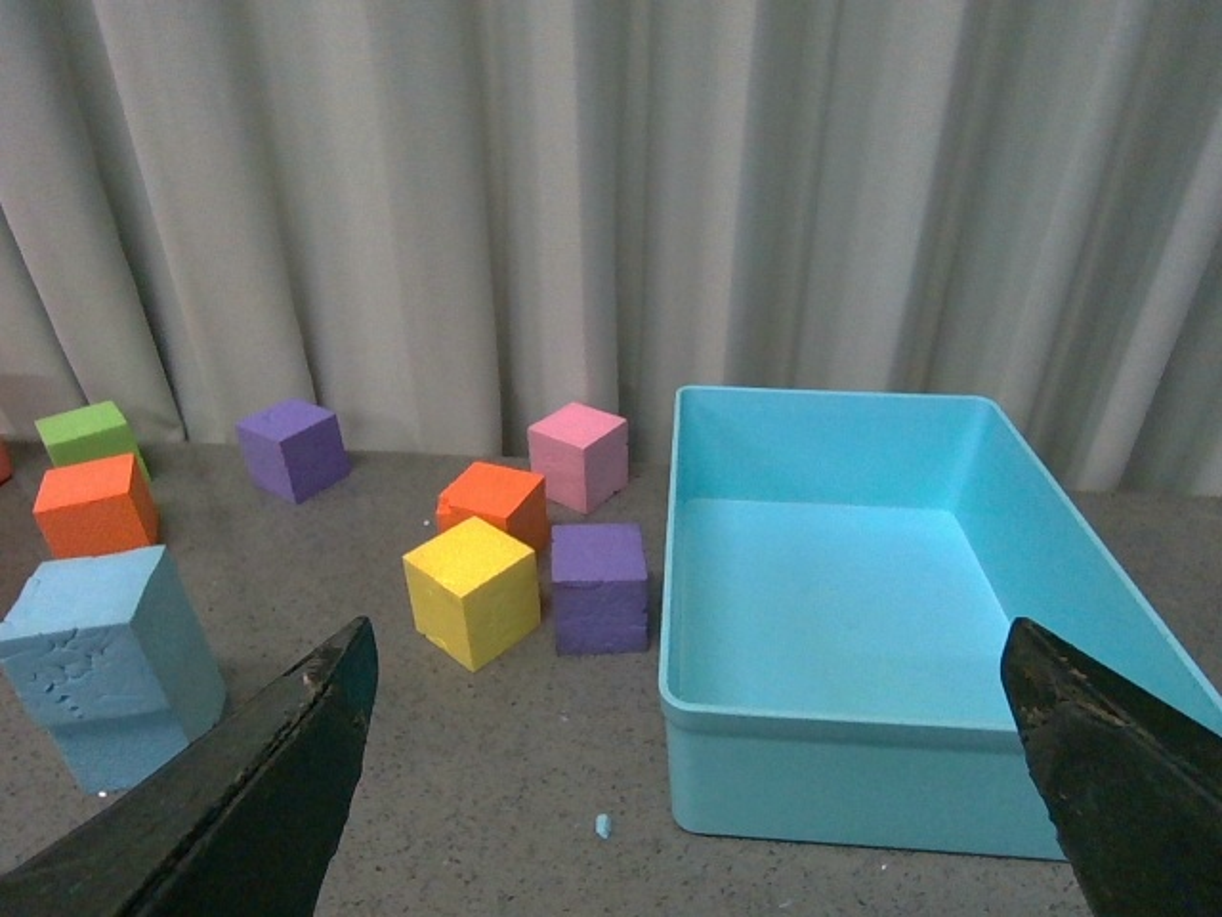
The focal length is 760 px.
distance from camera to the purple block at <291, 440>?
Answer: 24.6 inches
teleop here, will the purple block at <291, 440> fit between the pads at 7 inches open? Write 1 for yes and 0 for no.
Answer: 1
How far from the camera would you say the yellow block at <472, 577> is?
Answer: 17.8 inches
